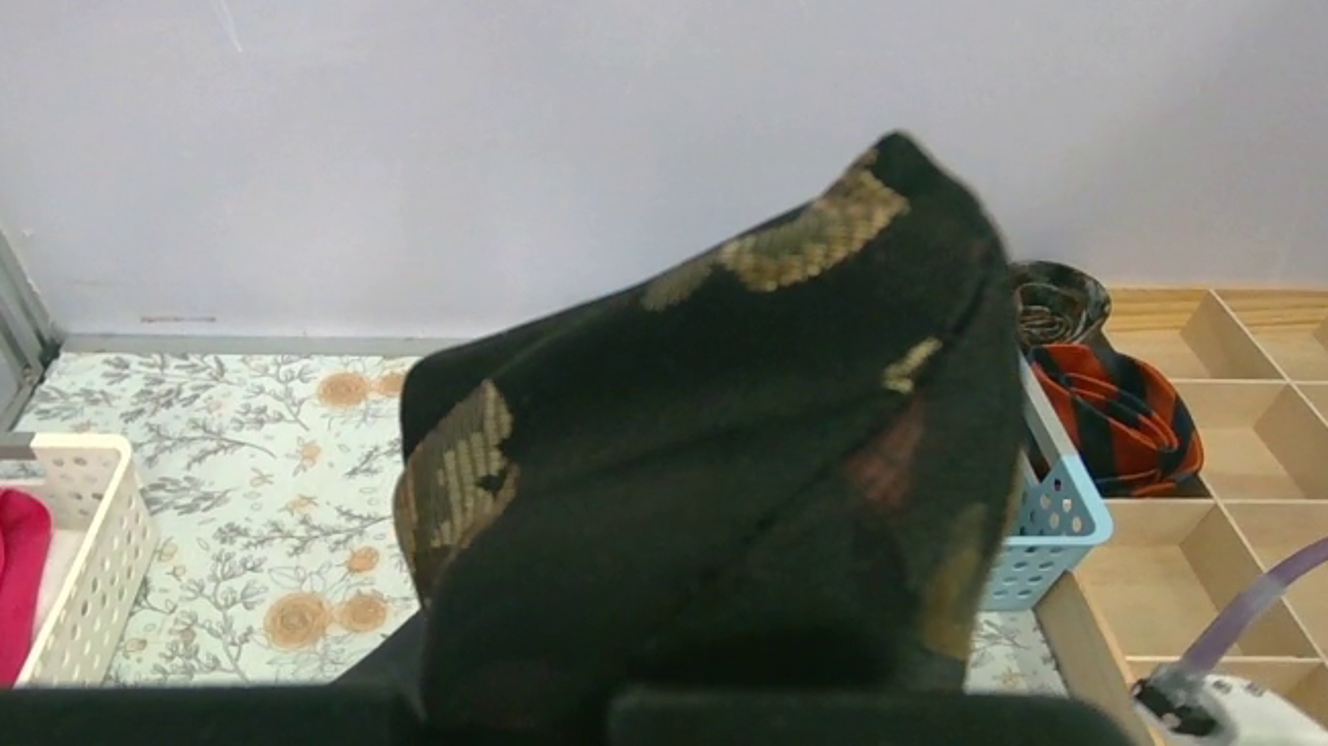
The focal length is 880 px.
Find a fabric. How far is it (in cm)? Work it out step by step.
Position in the image: (1116, 402)
Edge pixels: (1086, 347), (1167, 493)
Apparent size = √((1167 − 1086)² + (493 − 347)²) = 167 px
True size ≈ 11.2 cm
Distance = focal length × true size ÷ apparent size = 880 × 11.2 ÷ 167 = 59.0 cm
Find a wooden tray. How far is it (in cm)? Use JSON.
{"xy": [1284, 453], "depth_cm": 61.7}
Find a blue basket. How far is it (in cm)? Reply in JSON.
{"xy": [1061, 514], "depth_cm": 51.0}
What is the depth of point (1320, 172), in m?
0.63
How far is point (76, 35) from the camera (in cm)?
55.3
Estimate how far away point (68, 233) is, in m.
0.66
